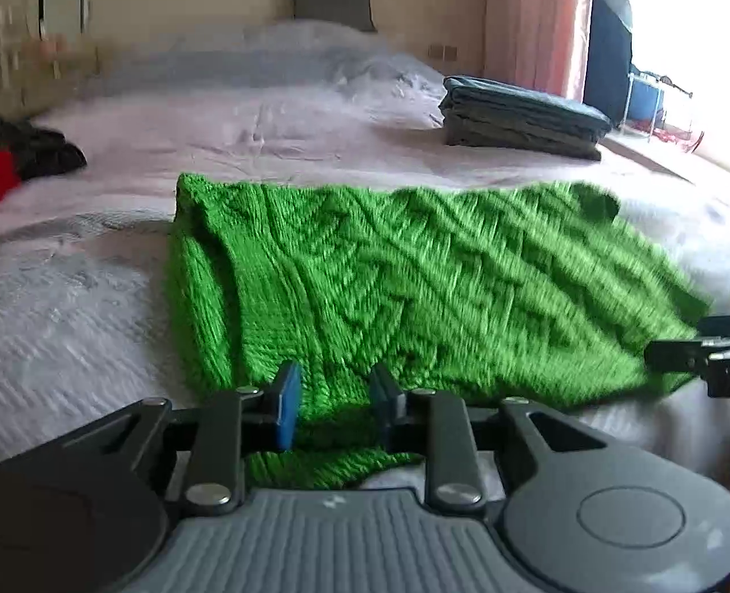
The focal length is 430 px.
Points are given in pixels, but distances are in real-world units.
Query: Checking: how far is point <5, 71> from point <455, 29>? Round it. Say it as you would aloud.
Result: Two hundred forty-seven centimetres
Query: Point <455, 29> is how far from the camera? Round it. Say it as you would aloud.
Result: Two hundred centimetres
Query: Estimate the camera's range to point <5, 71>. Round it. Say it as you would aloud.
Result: One hundred forty centimetres
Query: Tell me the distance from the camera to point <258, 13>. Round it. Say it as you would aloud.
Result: One hundred seventy-four centimetres
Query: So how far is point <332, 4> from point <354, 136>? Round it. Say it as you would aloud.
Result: One hundred sixty-two centimetres
